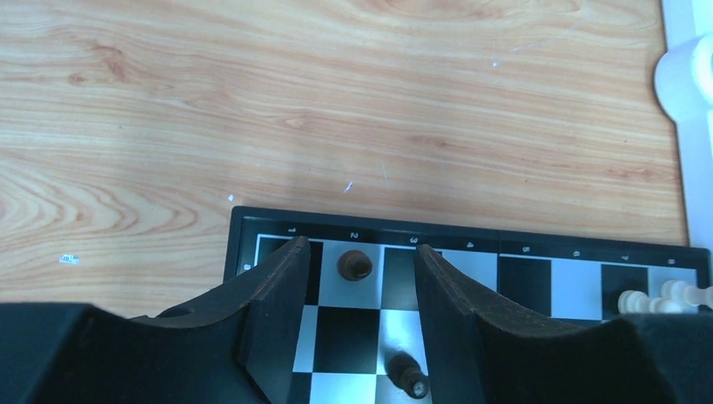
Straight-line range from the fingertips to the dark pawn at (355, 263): 3 cm.
